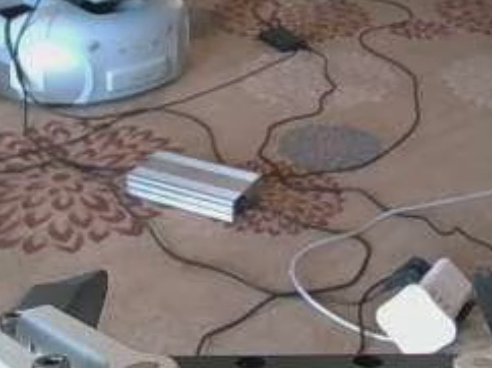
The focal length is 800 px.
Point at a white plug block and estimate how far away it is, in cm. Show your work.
Pixel: (419, 314)
Edge pixels: (410, 285), (452, 339)
Span in the image = sqrt((452 - 410)^2 + (339 - 285)^2) = 68 px
Real span ≈ 10.1 cm
Depth = focal length * real span / span in the image = 800 * 10.1 / 68 = 118.8 cm
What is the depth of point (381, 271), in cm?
144.7
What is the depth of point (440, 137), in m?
1.948
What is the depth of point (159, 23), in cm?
212.5
